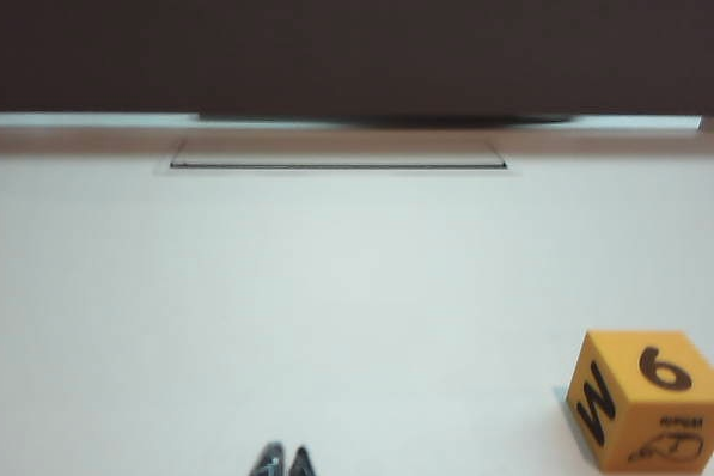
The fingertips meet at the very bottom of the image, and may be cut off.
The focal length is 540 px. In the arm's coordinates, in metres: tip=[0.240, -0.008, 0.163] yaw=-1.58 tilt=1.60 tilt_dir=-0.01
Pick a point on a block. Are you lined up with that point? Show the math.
Block: pixel (640, 392)
Going straight down, the gripper lands: below the picture
Gap right in the picture ≈ 0.145 m
Gap up in the picture ≈ 0.126 m
Picture right, in the arm's axes = (cos(yaw), sin(yaw)) = (cos(-1.58), sin(-1.58)) = (-0.009, -1.000)
Picture up, in the arm's axes = (-sin(yaw), cos(yaw)) = (1.000, -0.009)
Move = gap right × picture right + gap up × picture up = 0.145 × (-0.009, -1.000) + 0.126 × (1.000, -0.009) = (0.125, -0.146) m
Target = tip + move = (0.240, -0.008) + (0.125, -0.146) = (0.365, -0.154) m
Distance to move = √(0.125² + (-0.146)²) = 0.192 m
Lined up (within 0.02 m)? 0.192 ≥ 0.02, so no
